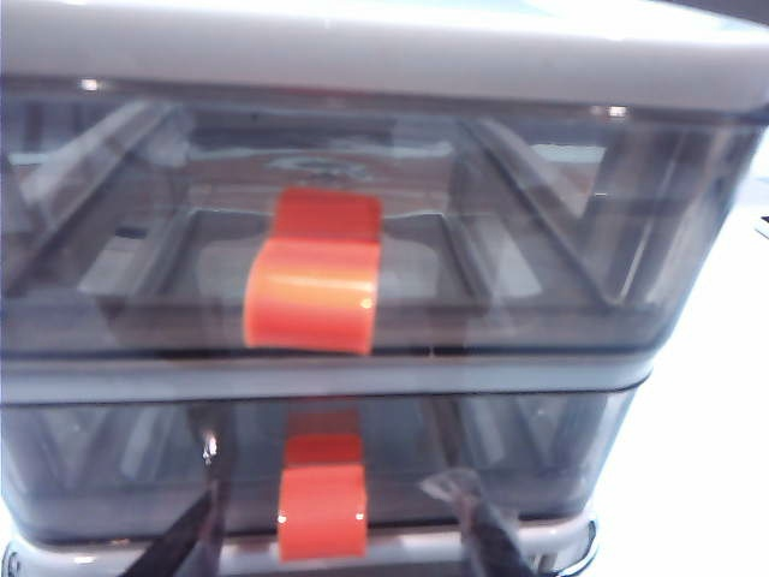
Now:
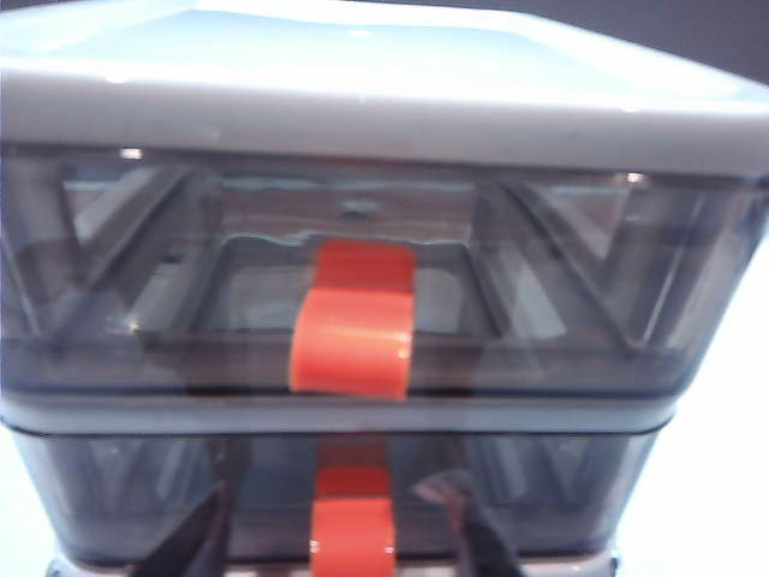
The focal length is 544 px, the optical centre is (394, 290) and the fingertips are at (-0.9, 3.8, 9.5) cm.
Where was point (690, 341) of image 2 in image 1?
[669, 294]
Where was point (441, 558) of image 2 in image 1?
[417, 525]
